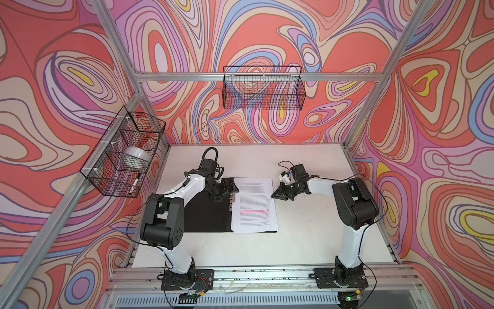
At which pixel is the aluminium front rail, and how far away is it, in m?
(130, 281), 0.754 m
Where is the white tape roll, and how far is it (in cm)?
(134, 157), 70.8 cm
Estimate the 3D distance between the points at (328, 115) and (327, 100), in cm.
10.8
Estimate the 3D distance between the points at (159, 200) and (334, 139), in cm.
115.0
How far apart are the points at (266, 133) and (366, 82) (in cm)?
59.5
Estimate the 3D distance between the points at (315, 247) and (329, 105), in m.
0.755
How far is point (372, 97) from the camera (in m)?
1.005
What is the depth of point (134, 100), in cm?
89.8
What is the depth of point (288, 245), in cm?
83.3
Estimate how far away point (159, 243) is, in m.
0.480
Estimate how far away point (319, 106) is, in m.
1.076
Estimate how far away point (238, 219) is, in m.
0.903
